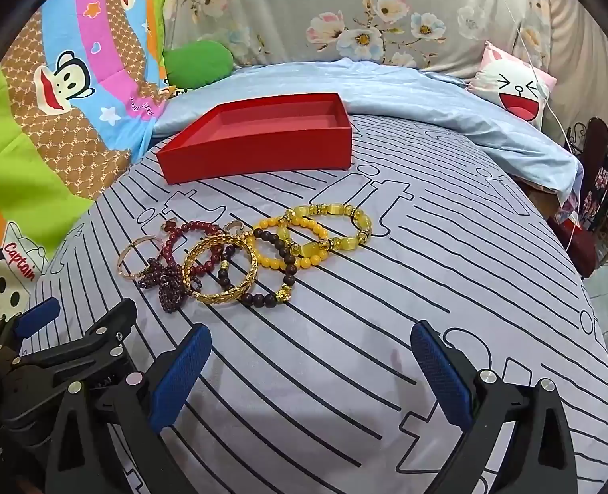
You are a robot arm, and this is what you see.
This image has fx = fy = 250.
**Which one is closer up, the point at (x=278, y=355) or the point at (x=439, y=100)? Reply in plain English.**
Closer: the point at (x=278, y=355)

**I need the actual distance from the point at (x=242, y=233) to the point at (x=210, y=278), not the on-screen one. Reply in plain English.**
About 5.0 centimetres apart.

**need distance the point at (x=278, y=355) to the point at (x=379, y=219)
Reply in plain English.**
About 13.9 centimetres apart.

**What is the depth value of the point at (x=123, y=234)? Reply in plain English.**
Its depth is about 22.7 centimetres.

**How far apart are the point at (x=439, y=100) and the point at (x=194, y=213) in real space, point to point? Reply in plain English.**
It comes to 61.4 centimetres.

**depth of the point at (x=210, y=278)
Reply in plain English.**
Approximately 17.7 centimetres.

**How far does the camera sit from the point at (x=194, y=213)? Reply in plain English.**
That's 23.5 centimetres.

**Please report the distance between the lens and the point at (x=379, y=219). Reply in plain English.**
It's about 20.6 centimetres away.

